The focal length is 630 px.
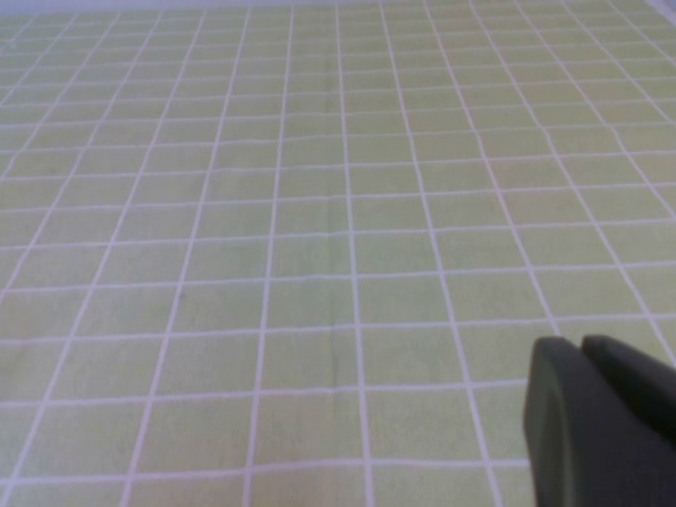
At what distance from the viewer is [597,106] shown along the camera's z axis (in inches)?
22.06

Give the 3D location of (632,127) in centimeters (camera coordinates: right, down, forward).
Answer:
(25.1, -11.1, 53.0)

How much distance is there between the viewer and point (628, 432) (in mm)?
82

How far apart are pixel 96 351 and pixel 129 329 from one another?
0.021 meters

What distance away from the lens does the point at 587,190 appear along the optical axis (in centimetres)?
45.6

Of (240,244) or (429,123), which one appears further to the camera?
(429,123)

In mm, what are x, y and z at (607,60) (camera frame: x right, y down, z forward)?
(278, -200, 640)

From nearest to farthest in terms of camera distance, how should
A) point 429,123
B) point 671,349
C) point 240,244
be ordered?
1. point 671,349
2. point 240,244
3. point 429,123

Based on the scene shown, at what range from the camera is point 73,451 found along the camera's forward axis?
290mm

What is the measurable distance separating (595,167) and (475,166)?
0.289ft

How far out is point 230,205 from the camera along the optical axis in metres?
0.442

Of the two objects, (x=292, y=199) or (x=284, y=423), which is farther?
(x=292, y=199)

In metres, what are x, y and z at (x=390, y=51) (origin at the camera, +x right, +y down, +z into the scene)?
(0.064, -0.218, 0.662)

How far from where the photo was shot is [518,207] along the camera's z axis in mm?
439

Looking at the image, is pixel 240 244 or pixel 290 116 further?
pixel 290 116

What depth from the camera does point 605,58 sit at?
642mm

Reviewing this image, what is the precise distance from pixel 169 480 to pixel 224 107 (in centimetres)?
36.4

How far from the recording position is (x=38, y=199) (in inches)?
17.67

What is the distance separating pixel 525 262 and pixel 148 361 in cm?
22.9

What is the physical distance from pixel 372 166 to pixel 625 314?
210 millimetres

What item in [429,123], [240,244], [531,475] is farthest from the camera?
[429,123]

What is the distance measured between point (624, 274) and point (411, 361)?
15.1 centimetres

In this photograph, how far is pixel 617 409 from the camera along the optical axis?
0.088m
